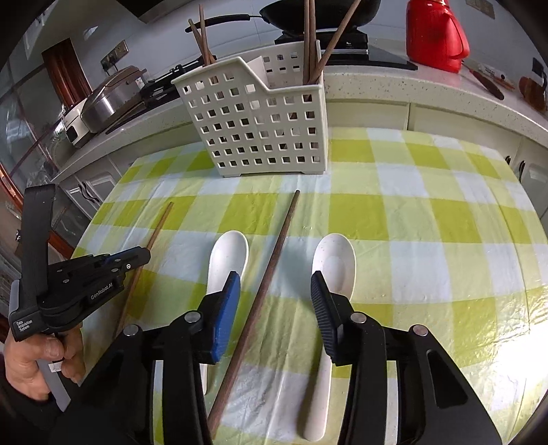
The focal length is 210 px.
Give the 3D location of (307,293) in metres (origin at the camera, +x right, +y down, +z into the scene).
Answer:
(0.025, 0.052, 0.158)

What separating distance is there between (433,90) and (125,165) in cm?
72.3

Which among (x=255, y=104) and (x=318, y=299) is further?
(x=255, y=104)

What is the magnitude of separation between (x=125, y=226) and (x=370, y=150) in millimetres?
378

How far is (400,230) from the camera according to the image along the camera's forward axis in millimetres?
172

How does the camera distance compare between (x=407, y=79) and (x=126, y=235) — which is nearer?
(x=407, y=79)

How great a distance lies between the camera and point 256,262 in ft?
0.610

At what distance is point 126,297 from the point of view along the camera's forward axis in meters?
0.190

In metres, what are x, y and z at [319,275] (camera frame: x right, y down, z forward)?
(0.024, 0.027, 0.112)

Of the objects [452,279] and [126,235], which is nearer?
[452,279]

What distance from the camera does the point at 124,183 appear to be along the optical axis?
37.3 centimetres

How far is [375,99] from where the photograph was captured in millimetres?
243

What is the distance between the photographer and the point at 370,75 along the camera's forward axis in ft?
0.665

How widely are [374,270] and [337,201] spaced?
8.3 centimetres

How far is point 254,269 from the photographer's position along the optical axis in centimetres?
18.1

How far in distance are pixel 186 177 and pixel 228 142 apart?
0.120m

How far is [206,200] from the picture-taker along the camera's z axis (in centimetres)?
25.7
